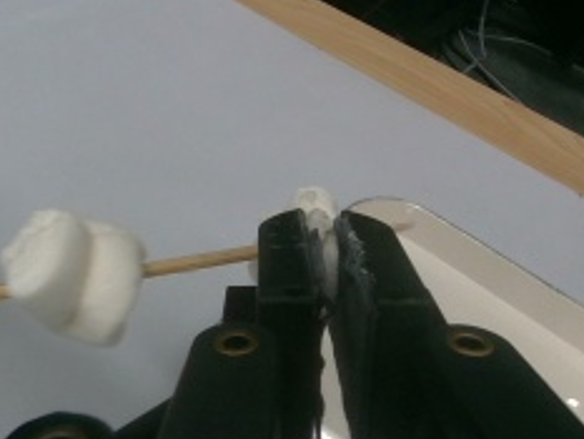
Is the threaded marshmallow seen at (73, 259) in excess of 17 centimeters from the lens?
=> No.
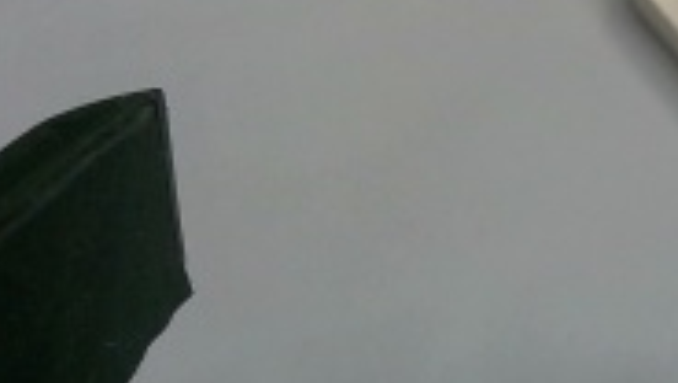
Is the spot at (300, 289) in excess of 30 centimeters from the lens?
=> No.
